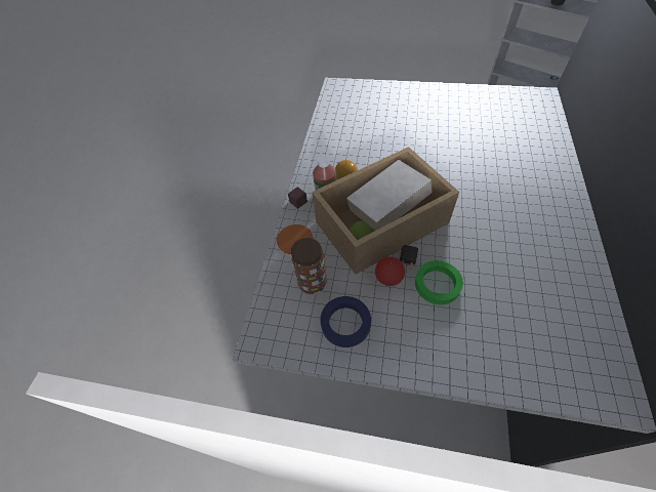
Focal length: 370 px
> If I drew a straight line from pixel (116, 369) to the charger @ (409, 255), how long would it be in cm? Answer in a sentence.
From pixel (116, 369) to the charger @ (409, 255) it is 142.6 cm.
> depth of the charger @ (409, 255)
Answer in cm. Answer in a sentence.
The charger @ (409, 255) appears at a camera distance of 91.3 cm.
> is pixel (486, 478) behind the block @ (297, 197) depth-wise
no
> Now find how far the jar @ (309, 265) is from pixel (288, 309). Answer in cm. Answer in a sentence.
The estimated distance from the jar @ (309, 265) to pixel (288, 309) is 14.5 cm.
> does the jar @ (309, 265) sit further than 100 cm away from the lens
no
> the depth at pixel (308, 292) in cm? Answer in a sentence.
The distance between the camera and pixel (308, 292) comes out to 88.1 cm.
